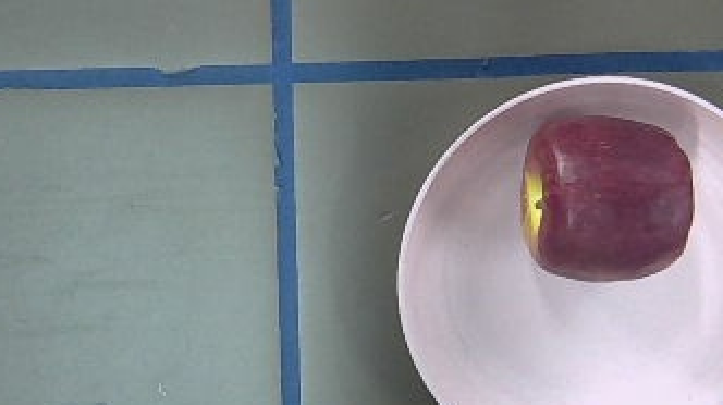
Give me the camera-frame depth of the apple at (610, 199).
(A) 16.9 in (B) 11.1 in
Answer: (A)
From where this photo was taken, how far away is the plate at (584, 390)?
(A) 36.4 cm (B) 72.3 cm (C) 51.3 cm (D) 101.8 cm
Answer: (C)
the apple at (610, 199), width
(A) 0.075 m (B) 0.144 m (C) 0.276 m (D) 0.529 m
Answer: (A)
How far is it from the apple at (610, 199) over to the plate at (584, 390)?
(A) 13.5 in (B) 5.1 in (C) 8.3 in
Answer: (B)
